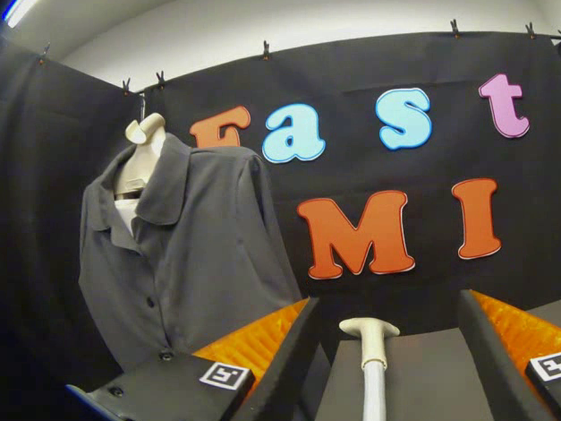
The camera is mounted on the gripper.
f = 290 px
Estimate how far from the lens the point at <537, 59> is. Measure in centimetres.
72.0

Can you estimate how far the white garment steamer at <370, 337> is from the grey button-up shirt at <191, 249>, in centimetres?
30.5

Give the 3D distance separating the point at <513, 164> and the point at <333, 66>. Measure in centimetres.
82.7

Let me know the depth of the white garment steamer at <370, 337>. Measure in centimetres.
41.3

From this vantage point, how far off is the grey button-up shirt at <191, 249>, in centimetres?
39.6

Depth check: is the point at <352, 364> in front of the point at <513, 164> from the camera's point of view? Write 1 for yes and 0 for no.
1

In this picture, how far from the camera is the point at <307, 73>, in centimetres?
105.0

